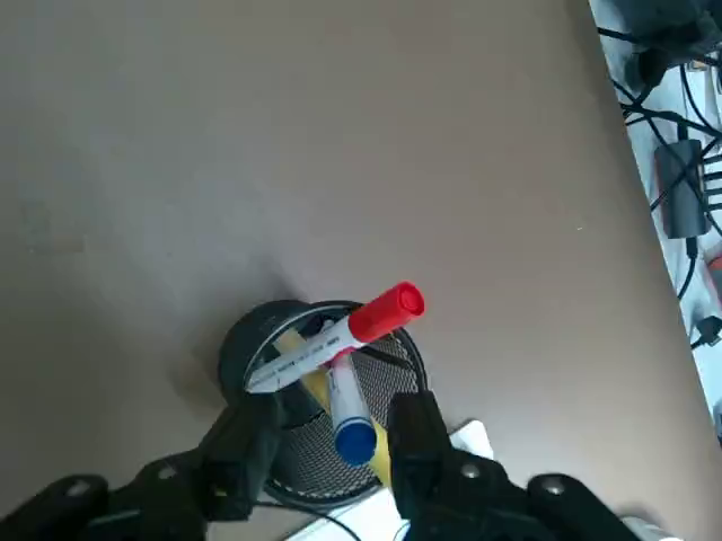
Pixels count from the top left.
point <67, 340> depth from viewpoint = 22.8 cm.
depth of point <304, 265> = 28.2 cm.
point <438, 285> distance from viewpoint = 32.3 cm.
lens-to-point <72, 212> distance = 23.0 cm.
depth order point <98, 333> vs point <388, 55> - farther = Point <388, 55>.
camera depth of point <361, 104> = 29.9 cm.
